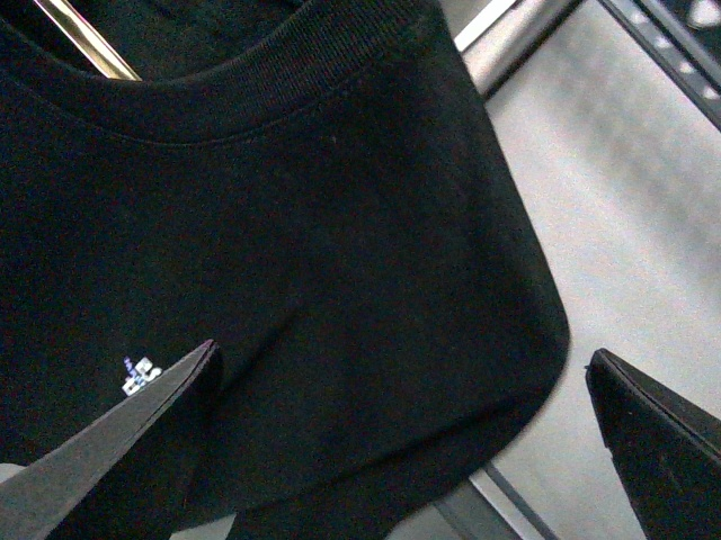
Q: Where along the depth axis is the spot at x=87, y=456, counting from the camera? (Unit: cm)
A: 6.4 cm
Q: Where along the depth axis is the spot at x=601, y=363, counting from the camera? (Unit: cm)
A: 9.7 cm
Q: Checking: how far is the spot at x=686, y=406 from my camera right now? (Unit: cm)
A: 8.0 cm
Q: If you measured straight from the spot at x=332, y=52 to the spot at x=601, y=363 with a ruler, what would you get? (Unit: cm)
A: 8.9 cm
Q: How far off is the spot at x=621, y=403 from whoever took this picture? (Unit: cm)
A: 8.9 cm
Q: How far does the spot at x=657, y=500 lie from the point of view of this shot? (Unit: cm)
A: 8.0 cm
